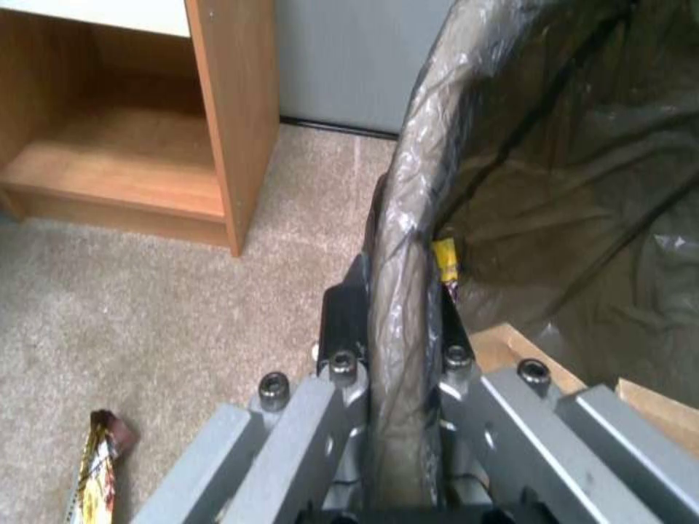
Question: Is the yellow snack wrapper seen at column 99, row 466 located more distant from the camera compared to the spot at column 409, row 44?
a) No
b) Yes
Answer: a

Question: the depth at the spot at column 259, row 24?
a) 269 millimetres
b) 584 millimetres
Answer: b

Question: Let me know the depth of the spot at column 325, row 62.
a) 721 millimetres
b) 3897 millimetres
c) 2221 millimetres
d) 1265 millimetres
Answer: a

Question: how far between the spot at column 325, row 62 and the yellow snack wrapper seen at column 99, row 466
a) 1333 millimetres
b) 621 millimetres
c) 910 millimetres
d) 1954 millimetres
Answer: b

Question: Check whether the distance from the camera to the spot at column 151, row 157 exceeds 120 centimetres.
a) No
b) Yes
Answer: a

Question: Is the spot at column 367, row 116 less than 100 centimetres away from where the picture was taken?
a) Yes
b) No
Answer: a

